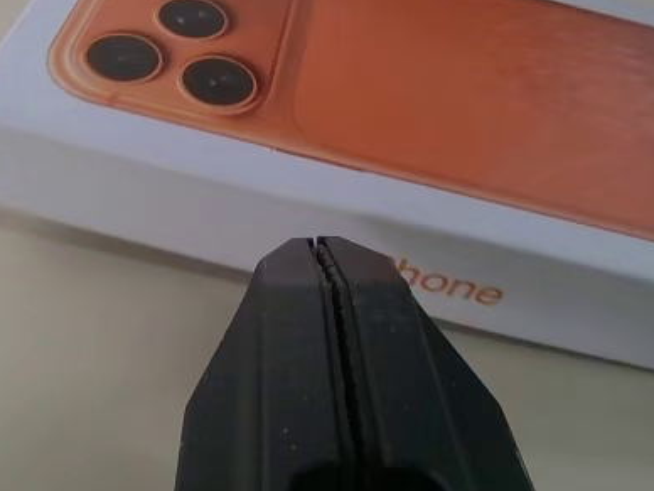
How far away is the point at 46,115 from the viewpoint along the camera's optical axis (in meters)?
0.115

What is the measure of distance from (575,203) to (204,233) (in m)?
0.069

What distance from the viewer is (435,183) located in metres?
0.126

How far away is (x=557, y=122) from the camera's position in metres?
0.146

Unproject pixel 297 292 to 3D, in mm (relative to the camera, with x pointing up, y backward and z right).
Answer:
(-5, -75, -3)

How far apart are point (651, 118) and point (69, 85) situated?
0.409 feet

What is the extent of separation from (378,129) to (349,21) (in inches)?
1.51

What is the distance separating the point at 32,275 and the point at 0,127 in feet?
0.106

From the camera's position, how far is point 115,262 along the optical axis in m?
0.137

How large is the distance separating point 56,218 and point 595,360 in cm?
11.2

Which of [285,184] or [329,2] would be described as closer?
[285,184]

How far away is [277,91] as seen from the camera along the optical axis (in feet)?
0.437

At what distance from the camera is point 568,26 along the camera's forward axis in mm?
174

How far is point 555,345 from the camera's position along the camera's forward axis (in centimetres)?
13.9

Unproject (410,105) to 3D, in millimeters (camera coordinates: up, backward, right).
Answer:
(29, -140, 17)

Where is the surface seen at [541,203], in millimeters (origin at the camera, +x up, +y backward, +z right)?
(8, -128, 39)

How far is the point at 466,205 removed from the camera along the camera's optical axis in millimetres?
123

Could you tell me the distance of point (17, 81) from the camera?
118 mm

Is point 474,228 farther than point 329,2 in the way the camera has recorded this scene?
No
